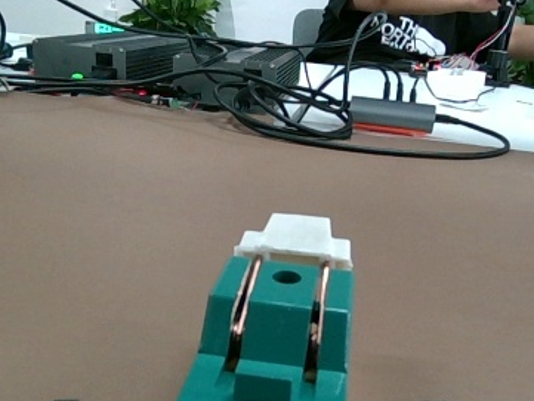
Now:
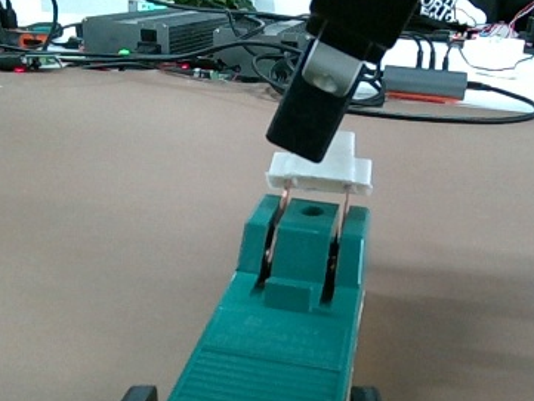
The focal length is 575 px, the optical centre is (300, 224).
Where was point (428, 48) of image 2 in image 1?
[395, 79]
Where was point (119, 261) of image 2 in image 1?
[59, 323]
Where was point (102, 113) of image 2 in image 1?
[50, 142]
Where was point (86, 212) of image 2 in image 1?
[24, 261]
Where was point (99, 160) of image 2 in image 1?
[44, 198]
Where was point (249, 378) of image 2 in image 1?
out of view
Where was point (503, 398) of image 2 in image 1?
out of view
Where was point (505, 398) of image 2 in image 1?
out of view
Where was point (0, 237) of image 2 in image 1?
out of view
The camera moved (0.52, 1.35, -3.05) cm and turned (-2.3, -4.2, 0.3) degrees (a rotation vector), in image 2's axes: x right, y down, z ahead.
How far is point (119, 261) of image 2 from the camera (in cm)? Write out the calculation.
Same point in image 1: (59, 323)
Lens distortion: small
Corrected for the turn = (59, 323) rotated by (2.3, 4.2, -0.3) degrees = (109, 298)
Disparity in y = 298 - 261 = 37 px
Pixels from centre = 298 - 224 = 74 px
Depth = (focal length · move down - pixels from centre · move ahead) / disparity = (575 · 1.35 - 74 · (-3.05)) / 37 = (776.25 - (-225.7)) / 37 = 1001.95 / 37 = 27.1 cm
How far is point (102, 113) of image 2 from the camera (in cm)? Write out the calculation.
Same point in image 1: (50, 142)
Lens distortion: small
Corrected for the turn = (50, 142) rotated by (2.3, 4.2, -0.3) degrees = (97, 122)
Disparity in y = 122 - 113 = 9 px, too small to triangulate
Depth ≈ 50.4 cm
